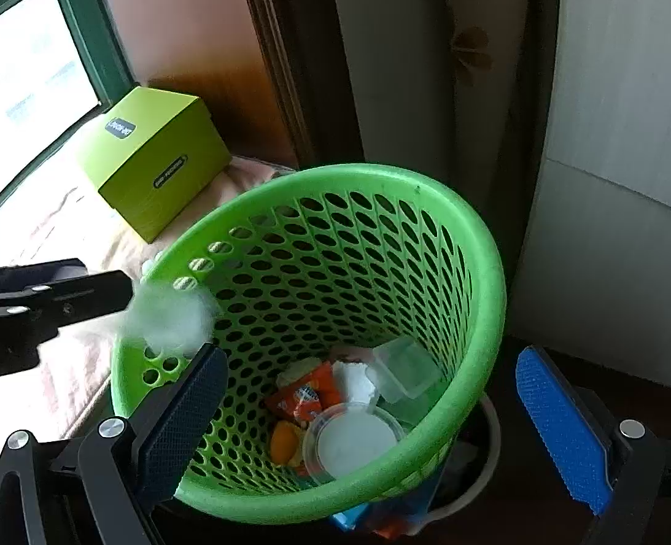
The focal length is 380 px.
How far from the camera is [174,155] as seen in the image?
13.70 inches

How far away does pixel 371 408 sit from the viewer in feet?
1.13

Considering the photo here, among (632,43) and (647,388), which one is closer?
(632,43)

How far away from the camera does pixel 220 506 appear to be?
14.8 centimetres

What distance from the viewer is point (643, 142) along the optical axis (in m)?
0.31

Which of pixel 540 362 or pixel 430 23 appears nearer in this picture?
pixel 540 362

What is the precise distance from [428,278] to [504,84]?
0.37 metres

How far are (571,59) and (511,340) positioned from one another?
0.65 metres

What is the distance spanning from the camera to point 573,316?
620 millimetres

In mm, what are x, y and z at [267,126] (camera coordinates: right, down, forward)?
(-71, -145, 357)

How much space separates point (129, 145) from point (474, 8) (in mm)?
467

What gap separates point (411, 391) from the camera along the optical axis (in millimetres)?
356

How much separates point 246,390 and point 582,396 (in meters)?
0.34

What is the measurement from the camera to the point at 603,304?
54.6 centimetres

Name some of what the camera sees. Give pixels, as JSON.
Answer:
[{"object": "clear plastic round lid", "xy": [356, 443]}]

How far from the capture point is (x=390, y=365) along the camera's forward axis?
37.5 cm

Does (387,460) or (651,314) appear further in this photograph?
(651,314)

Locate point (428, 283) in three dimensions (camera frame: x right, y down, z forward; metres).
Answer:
(0.079, 0.010, 0.319)
